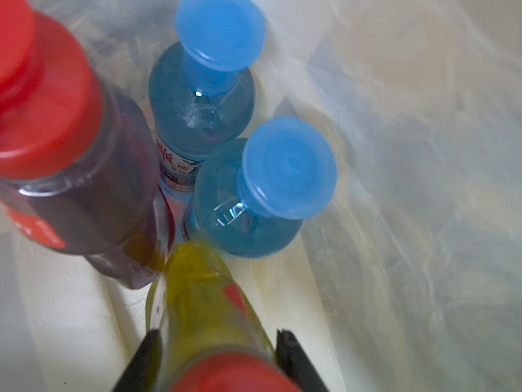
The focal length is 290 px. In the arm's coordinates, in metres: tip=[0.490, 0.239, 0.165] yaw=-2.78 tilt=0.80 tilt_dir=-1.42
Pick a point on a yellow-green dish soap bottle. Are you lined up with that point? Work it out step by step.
Yellow-green dish soap bottle: pixel (202, 294)
Spot straight below the gripper: (228, 347)
Gap right in the image ~ -0.009 m
Gap up in the image ~ 0.015 m
Image right, in the arm's axes = (cos(yaw), sin(yaw)) = (cos(-2.78), sin(-2.78)) = (-0.935, -0.354)
Image up, in the arm's axes = (-sin(yaw), cos(yaw)) = (0.354, -0.935)
Move = gap right * image right + gap up * image up = -0.009 * (-0.935, -0.354) + 0.015 * (0.354, -0.935) = (0.014, -0.011) m
Goal = tip + move = (0.490, 0.239) + (0.014, -0.011) = (0.504, 0.228) m
Distance to move = sqrt(0.014**2 + (-0.011)**2) = 0.018 m
Lined up (within 0.02 m)? 0.018 < 0.02, so yes
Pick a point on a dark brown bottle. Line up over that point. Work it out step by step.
Dark brown bottle: pixel (78, 189)
Spot straight below the gripper: (228, 347)
Gap right in the image ~ -0.042 m
Gap up in the image ~ 0.036 m
Image right, in the arm's axes = (cos(yaw), sin(yaw)) = (cos(-2.78), sin(-2.78)) = (-0.935, -0.354)
Image up, in the arm's axes = (-sin(yaw), cos(yaw)) = (0.354, -0.935)
Move = gap right * image right + gap up * image up = -0.042 * (-0.935, -0.354) + 0.036 * (0.354, -0.935) = (0.052, -0.019) m
Goal = tip + move = (0.490, 0.239) + (0.052, -0.019) = (0.542, 0.220) m
Distance to move = sqrt(0.052**2 + (-0.019)**2) = 0.055 m
Already lined up (within 0.02 m)? 0.055 >= 0.02, so no
